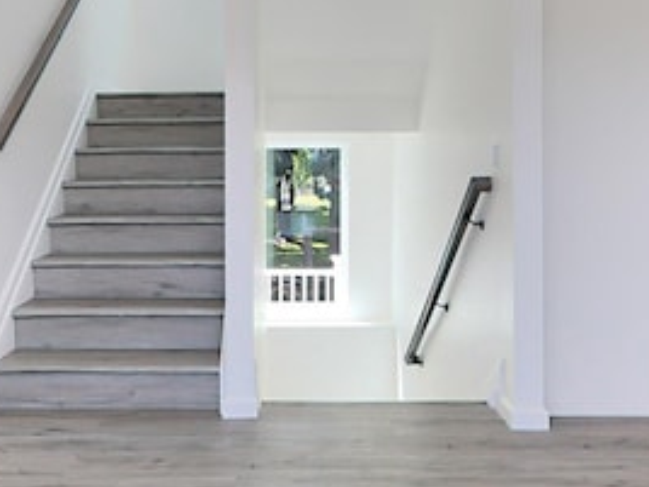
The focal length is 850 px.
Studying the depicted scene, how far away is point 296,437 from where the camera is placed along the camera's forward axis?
3298mm

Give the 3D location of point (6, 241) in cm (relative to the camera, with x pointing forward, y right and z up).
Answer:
(383, -144, 2)

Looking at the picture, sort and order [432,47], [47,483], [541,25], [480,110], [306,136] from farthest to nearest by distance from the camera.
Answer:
[306,136], [432,47], [480,110], [541,25], [47,483]

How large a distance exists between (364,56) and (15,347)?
2.74m

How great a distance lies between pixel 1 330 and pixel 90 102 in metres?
1.89

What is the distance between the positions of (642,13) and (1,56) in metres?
2.75

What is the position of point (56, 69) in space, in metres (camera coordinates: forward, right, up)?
(4.45, -1.42, 0.93)

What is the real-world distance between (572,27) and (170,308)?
83.2 inches

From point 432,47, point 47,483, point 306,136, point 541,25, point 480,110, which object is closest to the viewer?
point 47,483

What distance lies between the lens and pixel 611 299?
3.56m

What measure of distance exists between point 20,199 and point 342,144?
3.45m

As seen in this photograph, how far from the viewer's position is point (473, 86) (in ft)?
13.6

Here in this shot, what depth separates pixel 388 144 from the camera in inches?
276

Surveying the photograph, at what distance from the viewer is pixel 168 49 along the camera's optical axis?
5.96 metres

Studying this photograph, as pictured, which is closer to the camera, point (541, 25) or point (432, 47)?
point (541, 25)

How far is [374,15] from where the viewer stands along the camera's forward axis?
5.05 meters

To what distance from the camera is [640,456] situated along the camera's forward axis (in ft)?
10.3

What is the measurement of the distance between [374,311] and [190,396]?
3579 mm

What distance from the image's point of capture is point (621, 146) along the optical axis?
11.5ft

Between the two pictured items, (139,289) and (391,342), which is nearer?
(139,289)

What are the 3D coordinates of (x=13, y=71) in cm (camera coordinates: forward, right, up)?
(386, -143, 79)

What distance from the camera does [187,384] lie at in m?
3.60
